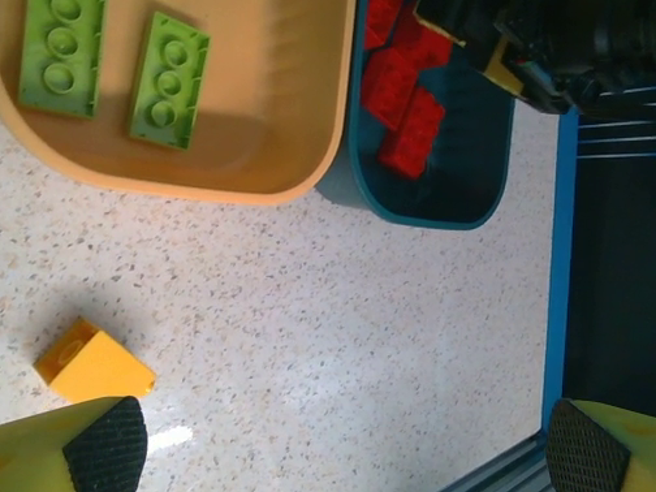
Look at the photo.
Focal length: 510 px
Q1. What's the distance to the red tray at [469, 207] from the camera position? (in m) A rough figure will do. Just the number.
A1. 0.37

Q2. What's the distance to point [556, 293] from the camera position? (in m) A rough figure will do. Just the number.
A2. 0.60

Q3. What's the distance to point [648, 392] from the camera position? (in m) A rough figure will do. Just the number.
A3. 0.57

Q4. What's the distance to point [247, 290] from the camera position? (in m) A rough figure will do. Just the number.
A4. 0.32

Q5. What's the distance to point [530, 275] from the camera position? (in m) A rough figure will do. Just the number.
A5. 0.55

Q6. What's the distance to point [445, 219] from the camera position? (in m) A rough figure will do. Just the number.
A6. 0.35

